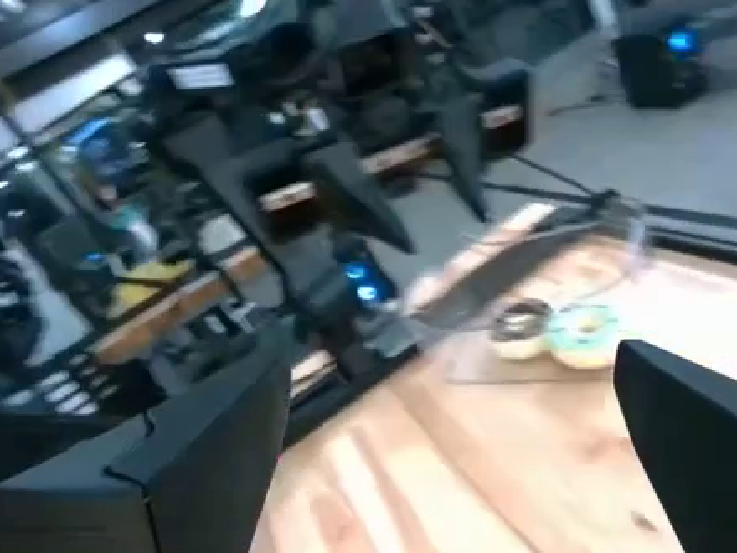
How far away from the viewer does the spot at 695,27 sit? Close to 309.8 centimeters.
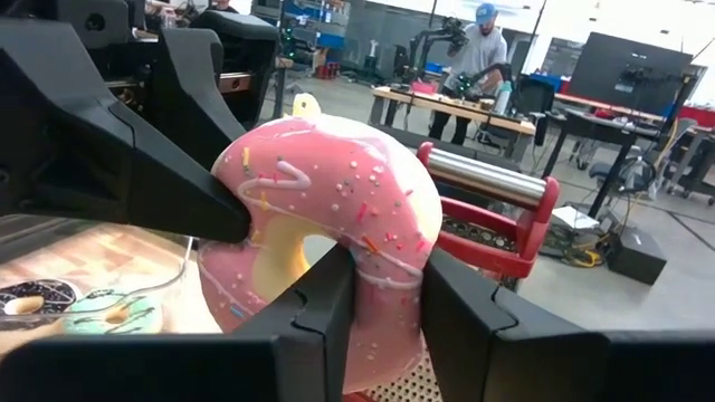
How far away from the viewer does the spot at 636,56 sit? Close to 276.8 centimeters.
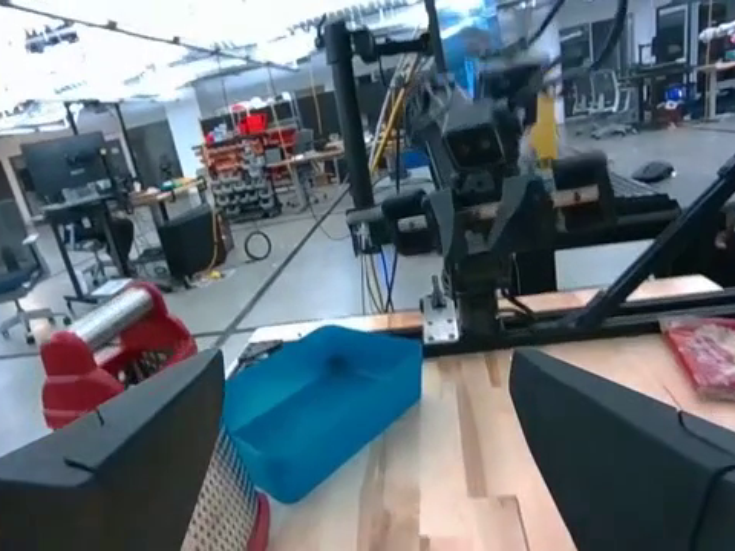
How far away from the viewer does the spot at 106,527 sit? Close to 5.8 centimeters.
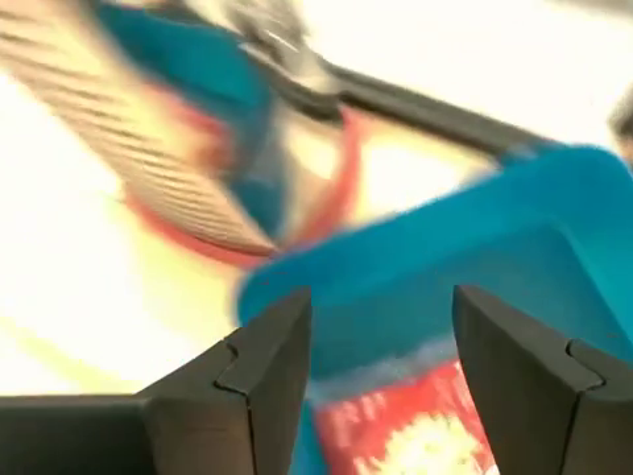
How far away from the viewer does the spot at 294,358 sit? Close to 8.5 centimeters.
